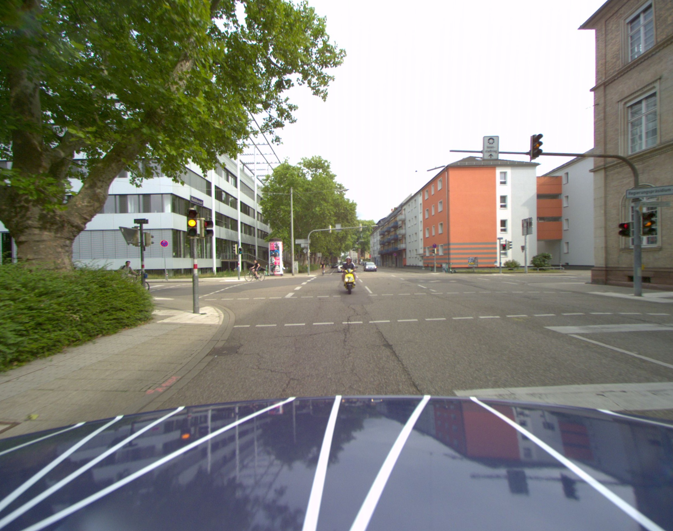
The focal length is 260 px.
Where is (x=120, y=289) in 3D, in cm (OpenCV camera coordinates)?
(-481, 53, 590)

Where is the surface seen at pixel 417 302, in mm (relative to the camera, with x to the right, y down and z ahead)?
(3043, 1379, 9767)

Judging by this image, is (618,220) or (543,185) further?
(543,185)

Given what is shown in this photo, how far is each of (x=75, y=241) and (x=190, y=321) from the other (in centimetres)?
323

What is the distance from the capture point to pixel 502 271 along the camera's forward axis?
85.6ft

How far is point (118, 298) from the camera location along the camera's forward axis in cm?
558

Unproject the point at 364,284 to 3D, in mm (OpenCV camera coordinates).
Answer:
(1865, 1225, 16923)

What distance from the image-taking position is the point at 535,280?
17840 millimetres

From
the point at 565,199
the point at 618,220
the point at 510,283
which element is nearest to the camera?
the point at 618,220

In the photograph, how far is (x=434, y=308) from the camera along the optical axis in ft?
28.0

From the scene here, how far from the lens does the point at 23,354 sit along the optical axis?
3791mm

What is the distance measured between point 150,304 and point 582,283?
21.2 metres

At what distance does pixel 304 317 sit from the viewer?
7.96 meters

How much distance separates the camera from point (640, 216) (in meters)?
9.49

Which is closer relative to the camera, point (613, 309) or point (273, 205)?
point (613, 309)

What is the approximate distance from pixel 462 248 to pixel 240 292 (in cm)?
2539

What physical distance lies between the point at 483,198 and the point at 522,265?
910 centimetres

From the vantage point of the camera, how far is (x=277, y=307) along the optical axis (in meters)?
9.77

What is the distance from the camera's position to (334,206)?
3538cm

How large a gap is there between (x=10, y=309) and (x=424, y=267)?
41.2 m

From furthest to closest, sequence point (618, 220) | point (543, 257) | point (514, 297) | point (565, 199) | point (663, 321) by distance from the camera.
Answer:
point (565, 199) → point (543, 257) → point (618, 220) → point (514, 297) → point (663, 321)

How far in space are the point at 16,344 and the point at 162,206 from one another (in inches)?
1131

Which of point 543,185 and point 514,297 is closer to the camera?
point 514,297
